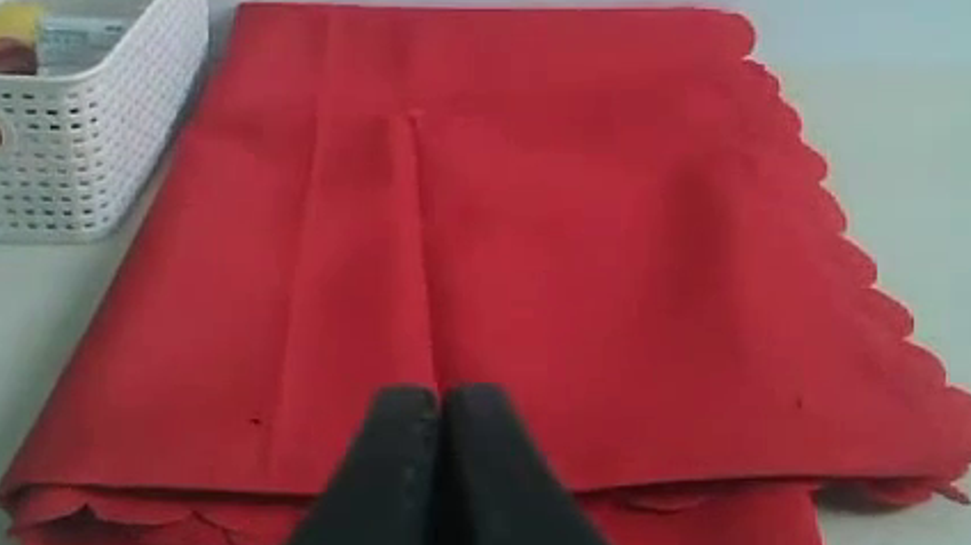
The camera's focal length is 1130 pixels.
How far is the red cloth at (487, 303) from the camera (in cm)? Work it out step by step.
Physical size ≈ 33.1 cm
Edge pixels: (117, 271), (918, 342)
Apparent size = sqrt((918 - 117)^2 + (342 - 271)^2) = 804 px
Depth = focal length * physical size / apparent size = 1130 * 33.1 / 804 = 46.5 cm
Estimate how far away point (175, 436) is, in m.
0.386
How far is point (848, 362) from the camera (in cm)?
42.4
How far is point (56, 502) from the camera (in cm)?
35.7
